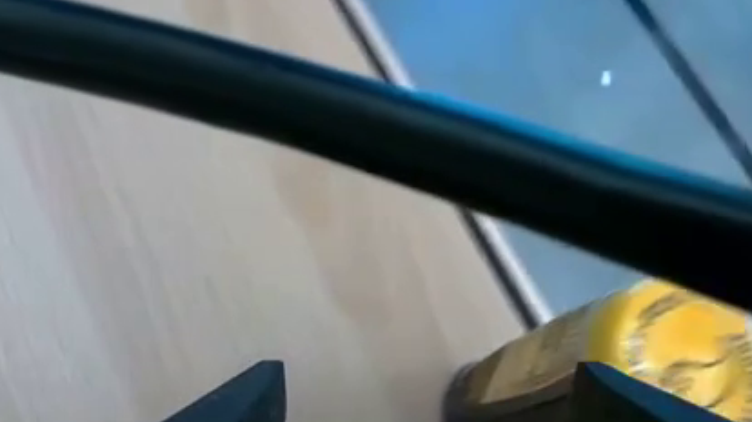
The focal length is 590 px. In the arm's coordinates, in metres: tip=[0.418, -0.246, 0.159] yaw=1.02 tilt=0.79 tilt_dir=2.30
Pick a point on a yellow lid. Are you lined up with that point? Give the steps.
Yellow lid: at (680, 339)
Spot straight below the gripper: (432, 384)
Gap right in the picture ~ 0.071 m
Gap up in the picture ~ 0.019 m
Picture right, in the arm's axes = (cos(yaw), sin(yaw)) = (cos(1.02), sin(1.02)) = (0.523, 0.852)
Picture up, in the arm's axes = (-sin(yaw), cos(yaw)) = (-0.852, 0.523)
Move = gap right * picture right + gap up * picture up = 0.071 * (0.523, 0.852) + 0.019 * (-0.852, 0.523) = (0.021, 0.070) m
New position = tip + move = (0.418, -0.246) + (0.021, 0.070) = (0.439, -0.176) m
Length of the move = sqrt(0.021**2 + 0.070**2) = 0.073 m
Lined up (within 0.02 m)? 0.073 >= 0.02, so no
